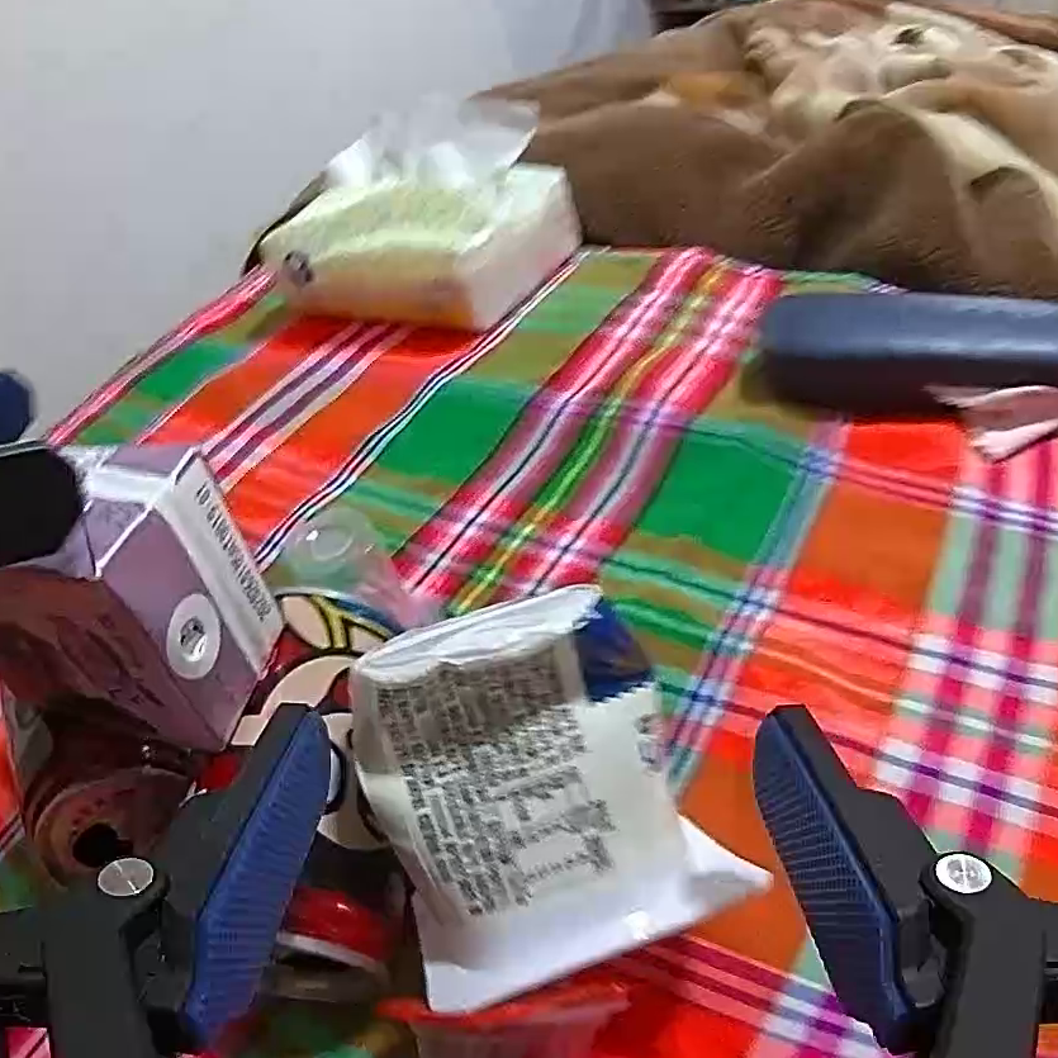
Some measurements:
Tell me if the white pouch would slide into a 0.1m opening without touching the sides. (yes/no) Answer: Yes
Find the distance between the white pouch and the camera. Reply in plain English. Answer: The distance between the camera and the white pouch comes out to 0.121m.
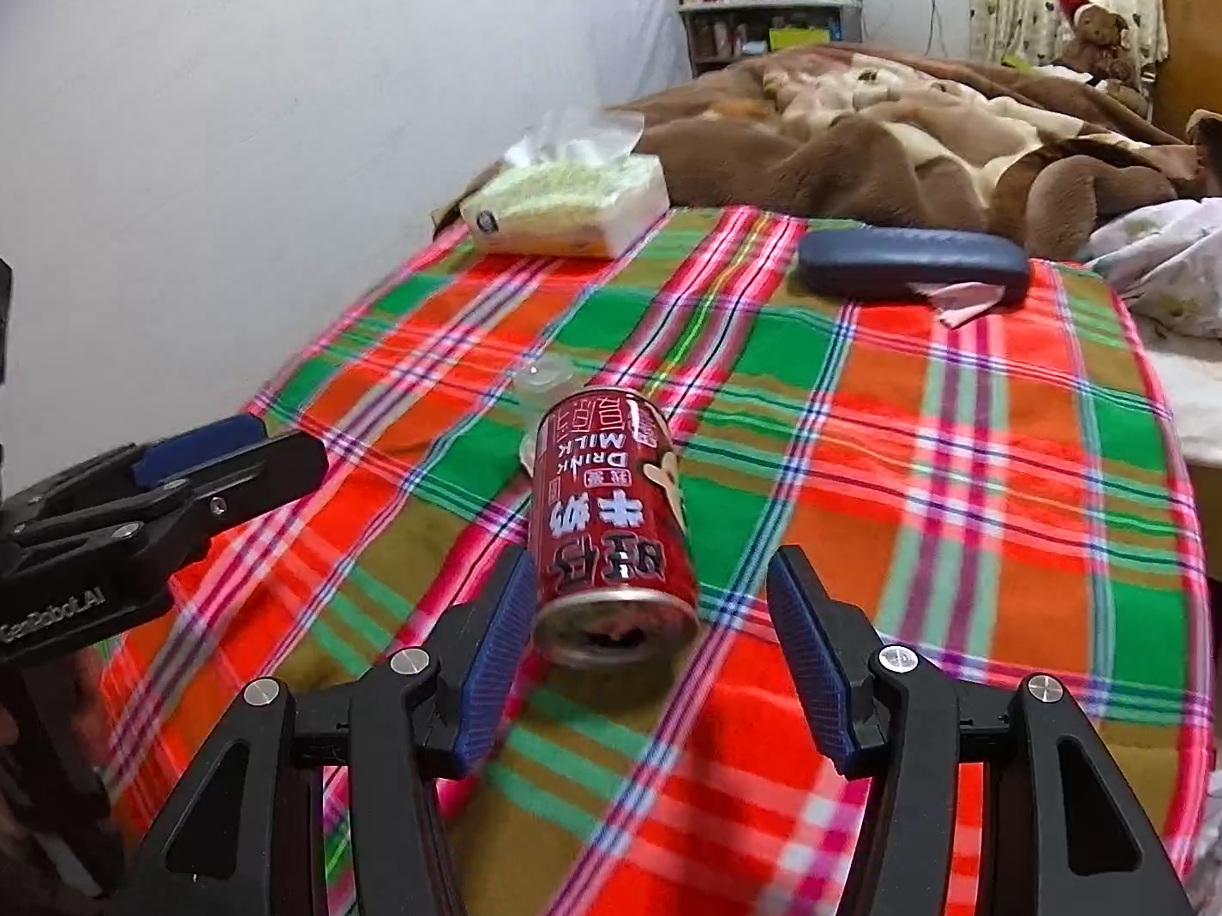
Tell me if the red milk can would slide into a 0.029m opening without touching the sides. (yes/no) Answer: No
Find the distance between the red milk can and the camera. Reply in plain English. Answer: The distance between the camera and the red milk can comes out to 0.139m.
